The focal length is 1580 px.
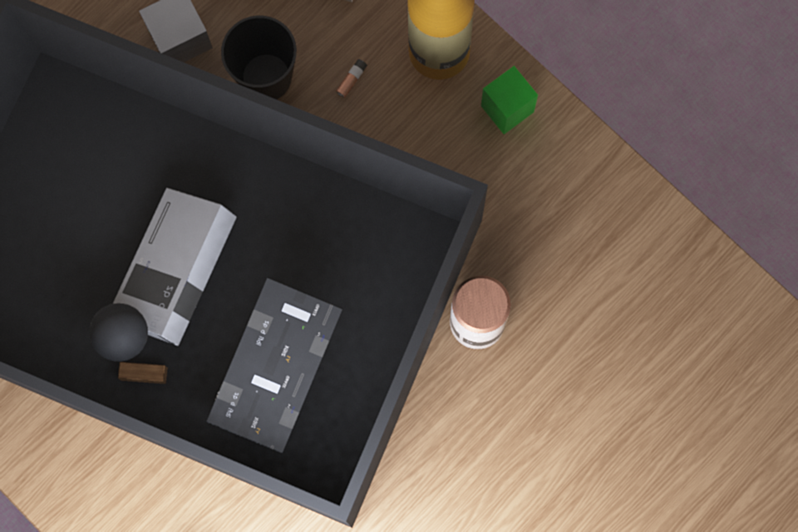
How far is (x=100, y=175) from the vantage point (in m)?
1.929

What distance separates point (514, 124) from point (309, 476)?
493 millimetres

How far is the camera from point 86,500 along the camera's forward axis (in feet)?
6.073

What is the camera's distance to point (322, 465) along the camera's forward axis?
1.853m

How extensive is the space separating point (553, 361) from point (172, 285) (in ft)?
1.504

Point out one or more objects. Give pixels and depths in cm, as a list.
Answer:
- can (480, 312): 176.8 cm
- box (175, 262): 184.6 cm

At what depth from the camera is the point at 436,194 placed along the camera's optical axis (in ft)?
6.003

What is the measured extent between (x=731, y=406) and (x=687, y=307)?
128 millimetres

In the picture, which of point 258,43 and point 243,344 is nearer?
point 243,344

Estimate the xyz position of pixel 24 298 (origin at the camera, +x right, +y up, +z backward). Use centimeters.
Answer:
(-45.1, -3.9, -189.9)

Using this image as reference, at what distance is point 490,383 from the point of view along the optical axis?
1.874m

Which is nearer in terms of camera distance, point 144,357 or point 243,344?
point 243,344

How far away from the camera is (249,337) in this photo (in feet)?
5.777

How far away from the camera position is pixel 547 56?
110.00 inches

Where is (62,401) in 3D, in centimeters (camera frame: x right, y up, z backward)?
(-36.6, -14.7, -171.8)

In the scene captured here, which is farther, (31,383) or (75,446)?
(75,446)

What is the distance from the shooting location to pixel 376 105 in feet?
6.385

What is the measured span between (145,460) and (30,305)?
235mm
